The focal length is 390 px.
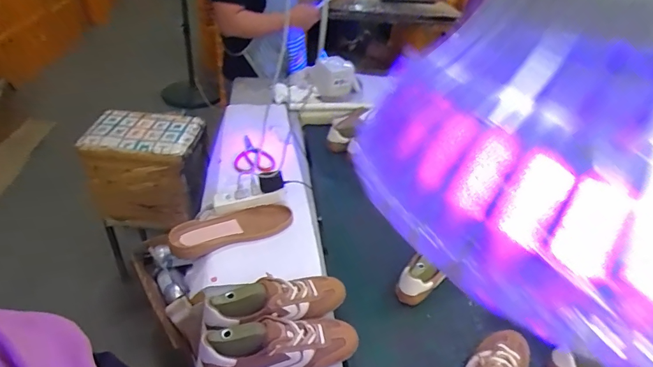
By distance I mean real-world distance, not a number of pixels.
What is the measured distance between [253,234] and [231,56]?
3.288 ft

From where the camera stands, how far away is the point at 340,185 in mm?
1229

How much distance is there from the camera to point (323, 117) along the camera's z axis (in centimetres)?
143.7

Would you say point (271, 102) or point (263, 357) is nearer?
point (263, 357)

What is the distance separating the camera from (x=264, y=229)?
917mm

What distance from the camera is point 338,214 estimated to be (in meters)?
1.15

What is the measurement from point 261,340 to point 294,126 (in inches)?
36.17

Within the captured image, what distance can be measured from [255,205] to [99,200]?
2.884ft

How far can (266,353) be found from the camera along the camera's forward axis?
1.968ft

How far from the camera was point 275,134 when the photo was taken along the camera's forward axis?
51.39 inches

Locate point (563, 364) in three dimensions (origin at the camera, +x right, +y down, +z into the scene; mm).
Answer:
(432, 331, 717)

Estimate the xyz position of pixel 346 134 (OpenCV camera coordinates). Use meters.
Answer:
(0.066, -0.161, 1.285)

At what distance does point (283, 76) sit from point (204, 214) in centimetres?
86.4

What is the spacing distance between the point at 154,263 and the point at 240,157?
0.61 metres

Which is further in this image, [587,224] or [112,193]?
[112,193]

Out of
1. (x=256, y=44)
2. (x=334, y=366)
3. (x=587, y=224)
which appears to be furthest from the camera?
(x=256, y=44)

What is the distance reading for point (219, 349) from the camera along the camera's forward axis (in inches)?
24.02

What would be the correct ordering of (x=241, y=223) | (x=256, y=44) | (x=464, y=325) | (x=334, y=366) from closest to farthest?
1. (x=334, y=366)
2. (x=464, y=325)
3. (x=241, y=223)
4. (x=256, y=44)

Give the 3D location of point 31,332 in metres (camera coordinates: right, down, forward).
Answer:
(-0.252, 0.127, 0.336)

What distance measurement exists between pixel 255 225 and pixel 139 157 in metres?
0.67

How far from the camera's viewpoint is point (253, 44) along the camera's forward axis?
4.966ft

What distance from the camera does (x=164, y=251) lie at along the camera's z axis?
1.43 m
